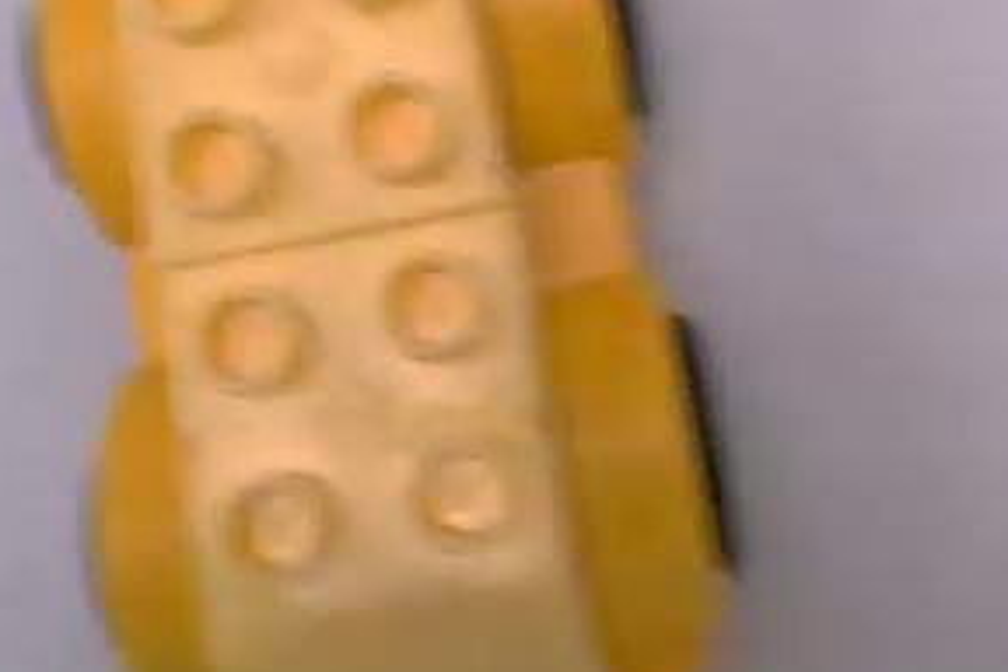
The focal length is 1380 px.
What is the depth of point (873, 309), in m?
0.15
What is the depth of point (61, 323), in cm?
15.8
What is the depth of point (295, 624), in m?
0.11
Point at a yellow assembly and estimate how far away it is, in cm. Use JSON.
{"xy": [404, 509], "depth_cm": 11.5}
